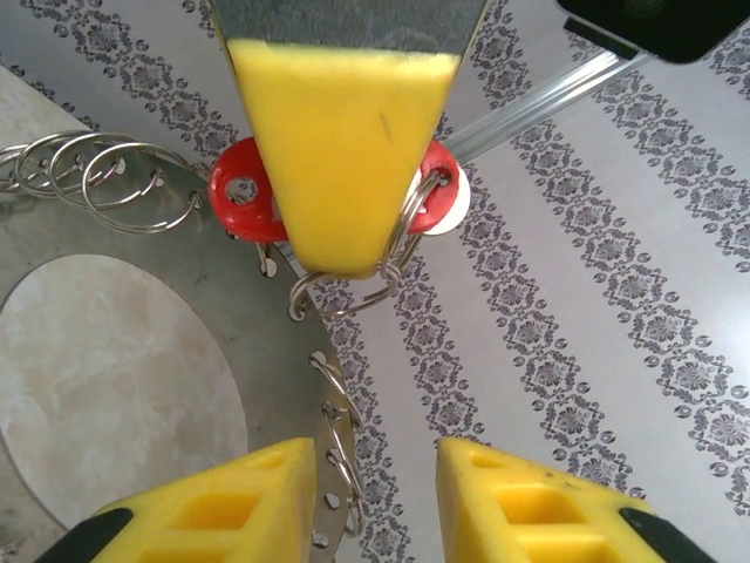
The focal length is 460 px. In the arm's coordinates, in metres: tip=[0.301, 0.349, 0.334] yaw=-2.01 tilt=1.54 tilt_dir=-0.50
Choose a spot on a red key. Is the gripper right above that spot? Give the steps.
Red key: at (241, 194)
Going straight down, the gripper lands: left of the picture
Offset right in the picture: about -0.054 m, ignoring height (the point only appears right of the landing spot because of the viewpoint)
Offset up in the picture: about 0.026 m
Picture right, in the arm's axes = (cos(yaw), sin(yaw)) = (cos(-2.01), sin(-2.01)) = (-0.425, -0.905)
Picture up, in the arm's axes = (-sin(yaw), cos(yaw)) = (0.905, -0.425)
Move = offset right * picture right + offset up * picture up = -0.054 * (-0.425, -0.905) + 0.026 * (0.905, -0.425) = (0.046, 0.038) m
Goal = tip + move = (0.301, 0.349) + (0.046, 0.038) = (0.347, 0.387) m
Length of the move = sqrt(0.046^2 + 0.038^2) = 0.060 m
Lined up (within 0.02 m)? 0.060 >= 0.02, so no
